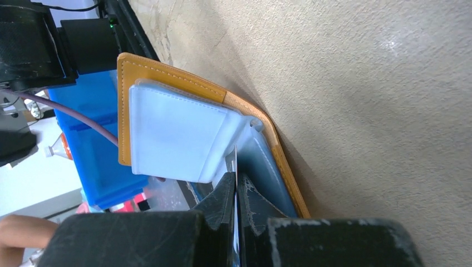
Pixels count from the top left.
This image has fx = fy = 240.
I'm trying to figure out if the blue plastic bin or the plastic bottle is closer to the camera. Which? The blue plastic bin.
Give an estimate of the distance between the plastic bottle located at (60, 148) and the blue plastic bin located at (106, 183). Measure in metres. Around 0.399 m.
